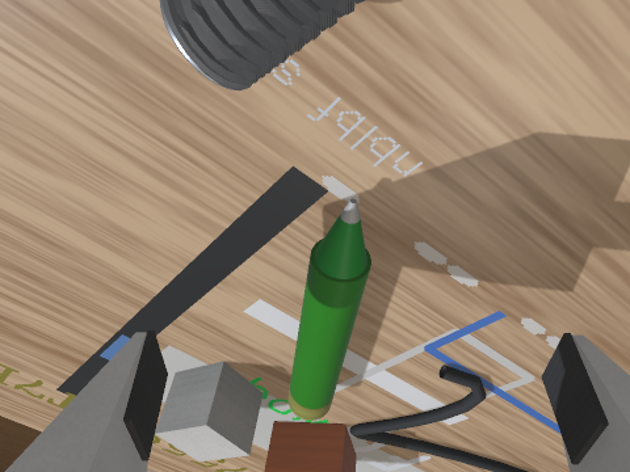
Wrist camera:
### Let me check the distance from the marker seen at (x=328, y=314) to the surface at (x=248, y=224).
around 3 centimeters

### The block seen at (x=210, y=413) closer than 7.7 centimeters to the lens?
no

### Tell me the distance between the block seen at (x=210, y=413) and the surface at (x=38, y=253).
around 8 centimeters

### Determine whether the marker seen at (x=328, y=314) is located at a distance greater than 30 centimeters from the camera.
no

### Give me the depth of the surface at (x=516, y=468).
around 23 centimeters

